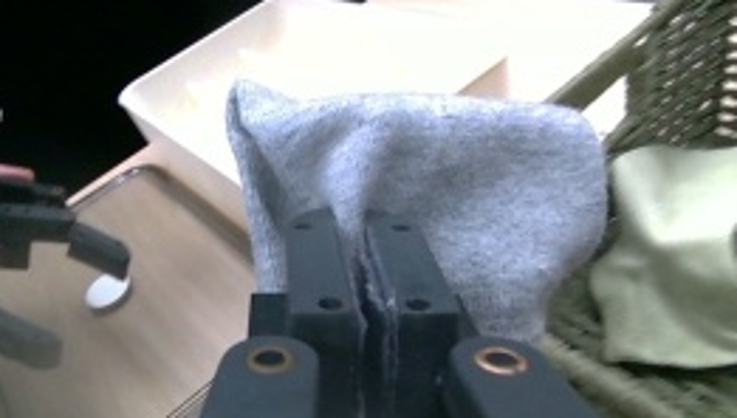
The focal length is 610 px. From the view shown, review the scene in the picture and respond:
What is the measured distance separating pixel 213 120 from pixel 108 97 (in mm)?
663

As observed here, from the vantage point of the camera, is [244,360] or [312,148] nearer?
[244,360]

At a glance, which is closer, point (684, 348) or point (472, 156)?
point (472, 156)

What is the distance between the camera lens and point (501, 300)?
0.418 ft

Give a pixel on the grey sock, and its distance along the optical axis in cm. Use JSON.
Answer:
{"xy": [430, 201], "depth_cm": 11.9}

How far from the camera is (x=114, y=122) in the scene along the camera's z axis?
1110 millimetres

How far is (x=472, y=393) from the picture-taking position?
0.066 meters

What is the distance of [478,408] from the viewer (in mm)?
64

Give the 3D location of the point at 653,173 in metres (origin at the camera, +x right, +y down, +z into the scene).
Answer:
(0.137, -0.017, 0.317)

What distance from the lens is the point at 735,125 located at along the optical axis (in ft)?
1.277

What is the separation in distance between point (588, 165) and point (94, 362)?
36.1 cm

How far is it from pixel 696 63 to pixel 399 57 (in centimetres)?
22.2

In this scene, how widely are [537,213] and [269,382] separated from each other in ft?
0.262

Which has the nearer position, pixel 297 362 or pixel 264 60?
pixel 297 362

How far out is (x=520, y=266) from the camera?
0.417 feet

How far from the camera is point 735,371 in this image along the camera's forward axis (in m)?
0.285

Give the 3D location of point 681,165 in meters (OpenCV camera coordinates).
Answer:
(0.156, -0.022, 0.329)

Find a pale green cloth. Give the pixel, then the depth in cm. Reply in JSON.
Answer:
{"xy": [727, 255], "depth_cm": 26.1}

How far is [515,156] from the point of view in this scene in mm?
124
